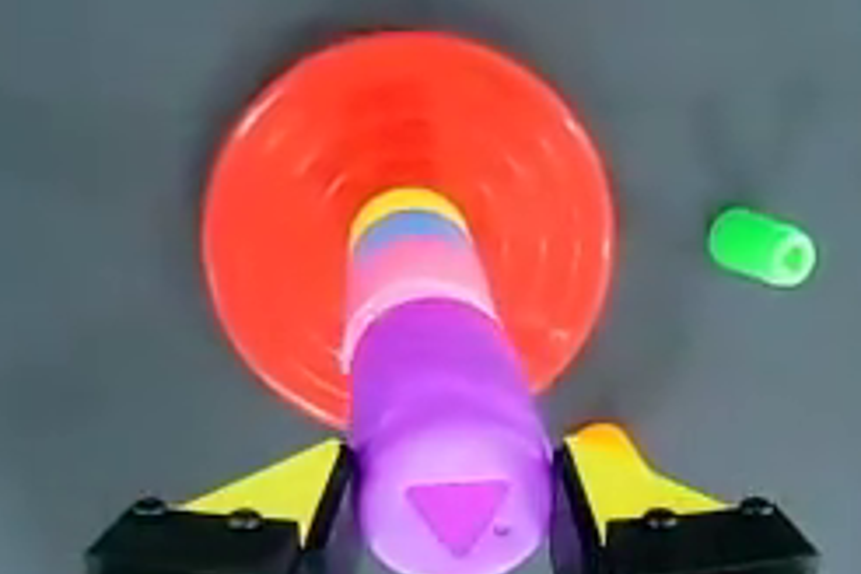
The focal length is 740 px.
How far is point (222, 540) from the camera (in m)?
0.077
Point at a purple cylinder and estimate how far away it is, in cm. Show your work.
Location: (446, 435)
Edge pixels: (359, 451), (540, 430)
Size in the image = √((540 − 359)² + (451 − 430)²) = 182 px
Physical size ≈ 2.8 cm
Distance from the camera = focal length × physical size / size in the image = 740 × 2.8 / 182 = 11.4 cm
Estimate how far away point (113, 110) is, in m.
0.291
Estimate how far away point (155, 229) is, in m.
0.299
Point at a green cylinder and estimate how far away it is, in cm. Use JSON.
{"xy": [768, 250], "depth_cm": 28.7}
